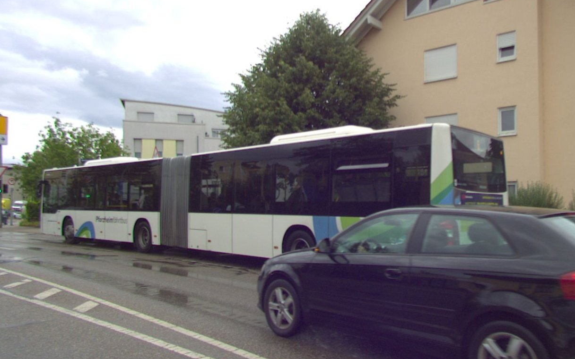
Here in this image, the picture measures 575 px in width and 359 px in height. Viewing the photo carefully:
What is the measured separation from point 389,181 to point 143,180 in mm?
12731

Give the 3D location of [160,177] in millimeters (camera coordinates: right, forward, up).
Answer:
(-4614, 17786, 62)

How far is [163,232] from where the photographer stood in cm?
1356

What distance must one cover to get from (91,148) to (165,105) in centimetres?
2134

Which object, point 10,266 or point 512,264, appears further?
point 10,266

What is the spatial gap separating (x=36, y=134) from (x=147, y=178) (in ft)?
64.6

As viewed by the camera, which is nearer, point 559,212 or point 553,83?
point 559,212

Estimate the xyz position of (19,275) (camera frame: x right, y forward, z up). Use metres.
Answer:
(-5.33, 9.98, -1.89)

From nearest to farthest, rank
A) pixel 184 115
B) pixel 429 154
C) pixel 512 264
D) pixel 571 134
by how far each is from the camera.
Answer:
pixel 512 264, pixel 429 154, pixel 571 134, pixel 184 115

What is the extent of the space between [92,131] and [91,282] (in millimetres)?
20120

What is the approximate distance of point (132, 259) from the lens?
517 inches

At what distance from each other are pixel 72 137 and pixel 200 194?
22543mm

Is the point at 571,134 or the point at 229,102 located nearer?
the point at 571,134

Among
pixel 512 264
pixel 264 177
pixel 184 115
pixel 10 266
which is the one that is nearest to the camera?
pixel 512 264

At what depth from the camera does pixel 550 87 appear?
653 inches

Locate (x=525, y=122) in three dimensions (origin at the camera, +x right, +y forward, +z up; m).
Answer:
(8.70, 16.55, 2.03)

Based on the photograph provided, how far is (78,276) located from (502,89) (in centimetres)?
1665

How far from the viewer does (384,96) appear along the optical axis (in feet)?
61.3

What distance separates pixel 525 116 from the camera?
16.6 m

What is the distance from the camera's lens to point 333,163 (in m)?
11.8

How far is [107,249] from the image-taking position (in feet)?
53.6

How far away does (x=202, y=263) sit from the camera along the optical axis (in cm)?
1202

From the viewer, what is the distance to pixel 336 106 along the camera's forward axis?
17181 mm
